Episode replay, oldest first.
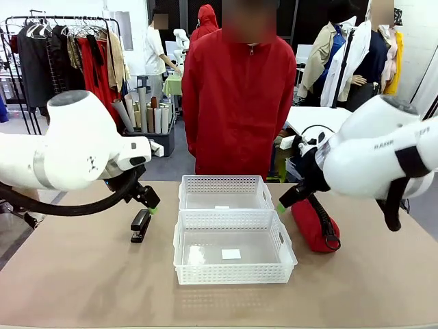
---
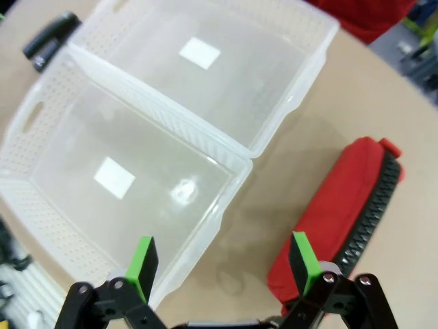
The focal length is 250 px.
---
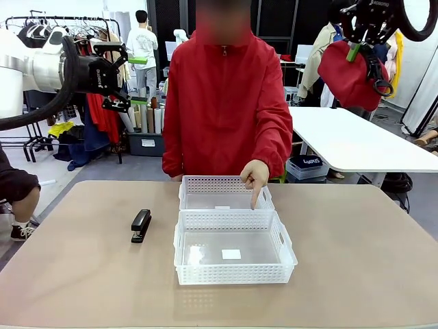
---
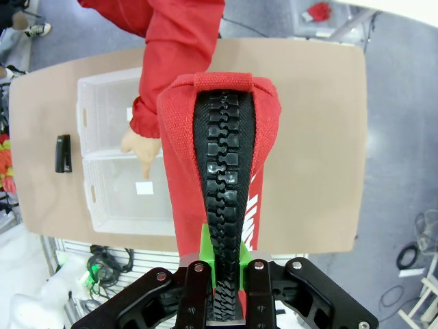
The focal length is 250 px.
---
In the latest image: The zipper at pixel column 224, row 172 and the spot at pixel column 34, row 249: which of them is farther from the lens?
spot at pixel column 34, row 249
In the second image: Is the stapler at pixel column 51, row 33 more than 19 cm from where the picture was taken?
yes
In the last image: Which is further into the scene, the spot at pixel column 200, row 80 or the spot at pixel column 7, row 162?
spot at pixel column 7, row 162
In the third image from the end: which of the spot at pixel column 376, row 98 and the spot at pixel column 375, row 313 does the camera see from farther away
spot at pixel column 376, row 98
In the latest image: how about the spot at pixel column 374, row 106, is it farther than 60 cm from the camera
yes
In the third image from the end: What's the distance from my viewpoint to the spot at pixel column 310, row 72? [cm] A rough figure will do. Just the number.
24
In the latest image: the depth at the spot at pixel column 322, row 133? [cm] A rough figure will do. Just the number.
61
